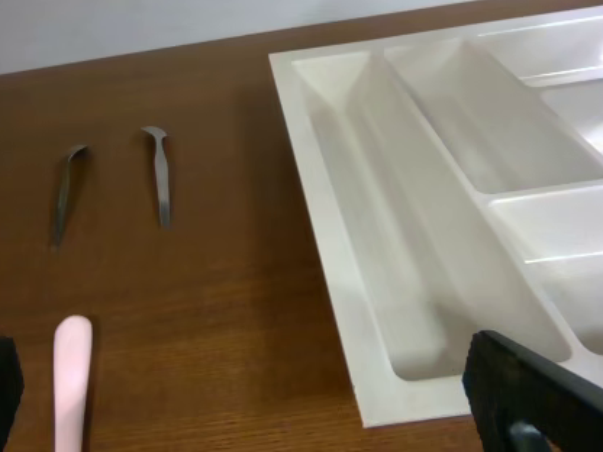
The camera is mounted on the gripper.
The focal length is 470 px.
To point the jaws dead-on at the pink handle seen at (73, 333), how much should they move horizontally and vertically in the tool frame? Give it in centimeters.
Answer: left by 10.1 cm, then down by 12.2 cm
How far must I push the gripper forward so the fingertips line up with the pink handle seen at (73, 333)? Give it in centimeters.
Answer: 13.8 cm
